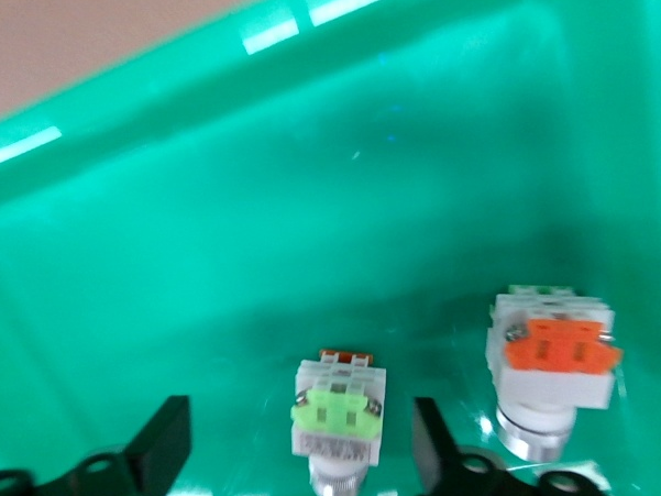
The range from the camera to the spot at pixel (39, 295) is 208 mm.
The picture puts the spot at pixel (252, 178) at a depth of 170 mm.
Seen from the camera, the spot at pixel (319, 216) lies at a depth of 171 mm.
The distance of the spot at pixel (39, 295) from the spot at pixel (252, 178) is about 130 mm.
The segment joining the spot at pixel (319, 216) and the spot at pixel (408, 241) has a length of 37 mm.
